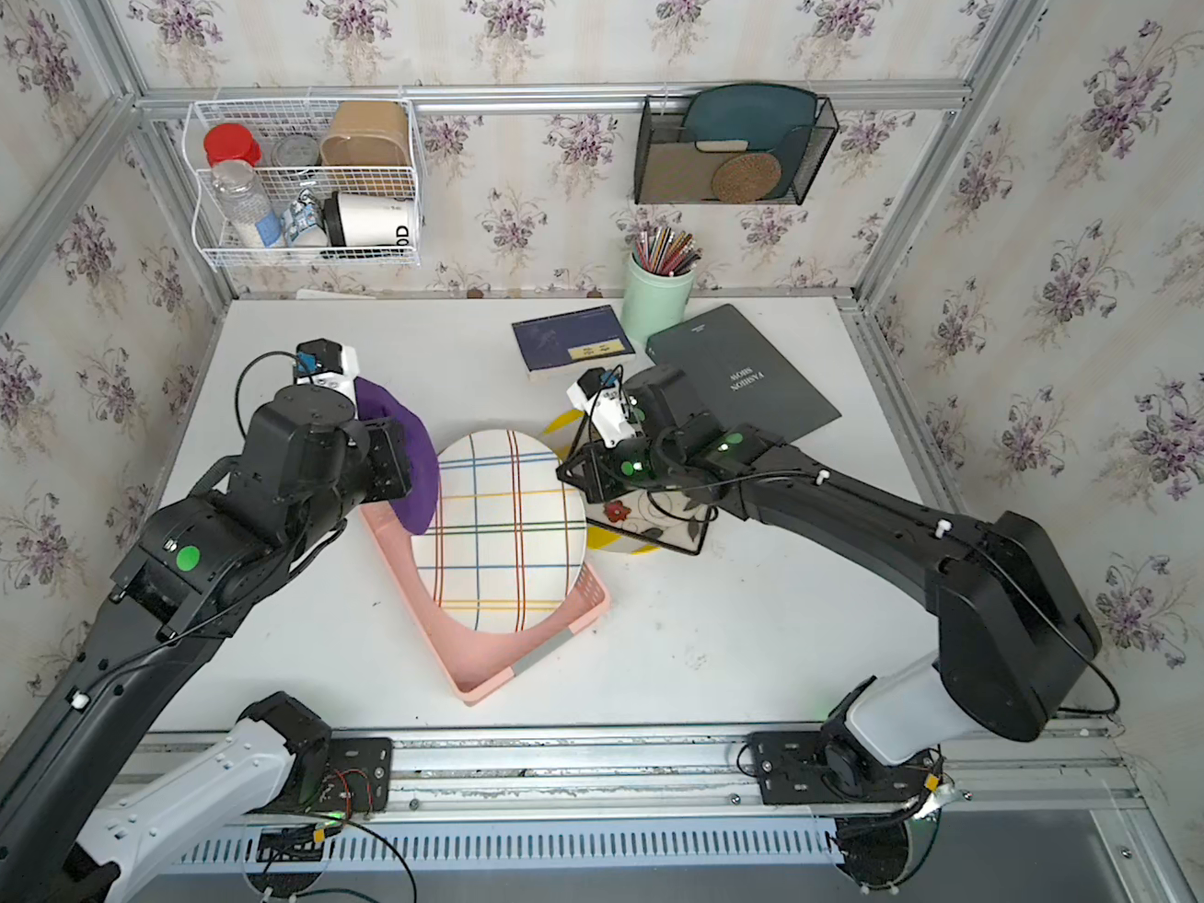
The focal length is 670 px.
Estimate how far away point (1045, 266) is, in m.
0.867
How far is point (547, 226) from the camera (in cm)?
116.7
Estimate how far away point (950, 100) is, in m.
0.966
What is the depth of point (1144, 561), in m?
0.736
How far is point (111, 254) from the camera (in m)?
0.948
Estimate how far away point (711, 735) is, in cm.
78.2
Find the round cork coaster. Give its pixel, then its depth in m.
(742, 178), 0.996 m
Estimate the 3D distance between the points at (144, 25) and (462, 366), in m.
0.657
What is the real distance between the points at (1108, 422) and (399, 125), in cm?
94.3
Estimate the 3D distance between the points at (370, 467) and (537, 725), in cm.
44.0
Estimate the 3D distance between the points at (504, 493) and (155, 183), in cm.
72.5
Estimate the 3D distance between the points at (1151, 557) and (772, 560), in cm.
39.2
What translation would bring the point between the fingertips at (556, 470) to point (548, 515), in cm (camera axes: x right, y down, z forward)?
-1.0, 5.8, 0.7
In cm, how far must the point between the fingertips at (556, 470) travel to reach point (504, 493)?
7.9
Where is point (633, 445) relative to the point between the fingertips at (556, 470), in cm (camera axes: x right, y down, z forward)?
8.0, -4.5, -9.9
